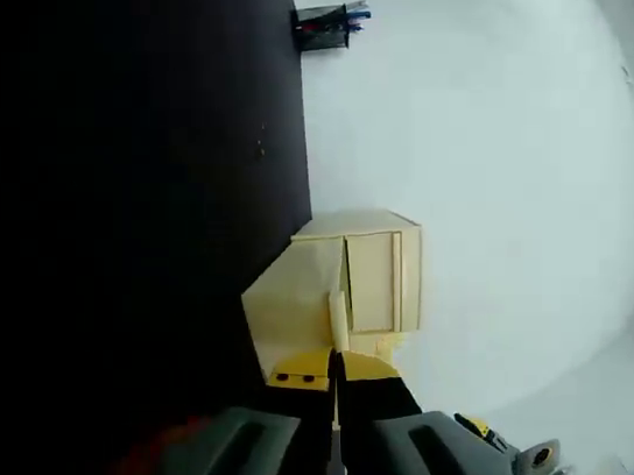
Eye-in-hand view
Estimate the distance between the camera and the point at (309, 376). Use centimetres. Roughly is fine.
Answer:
8 centimetres
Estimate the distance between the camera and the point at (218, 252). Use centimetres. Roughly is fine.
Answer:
11 centimetres
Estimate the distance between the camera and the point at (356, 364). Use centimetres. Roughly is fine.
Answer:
9 centimetres
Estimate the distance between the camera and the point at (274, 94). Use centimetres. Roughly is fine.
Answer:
21 centimetres
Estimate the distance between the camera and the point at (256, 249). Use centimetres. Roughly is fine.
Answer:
15 centimetres
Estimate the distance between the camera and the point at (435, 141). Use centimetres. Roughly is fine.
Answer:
34 centimetres
